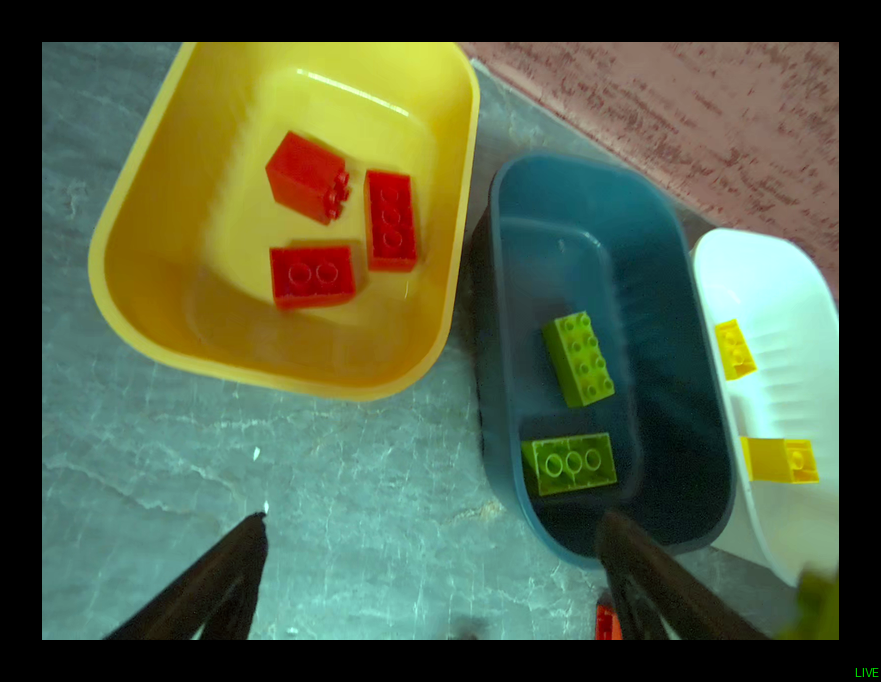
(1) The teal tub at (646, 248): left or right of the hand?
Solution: right
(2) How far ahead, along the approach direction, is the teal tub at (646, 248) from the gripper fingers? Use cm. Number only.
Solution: 21.8
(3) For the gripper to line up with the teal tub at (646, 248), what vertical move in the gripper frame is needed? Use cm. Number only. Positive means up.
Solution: +2.5
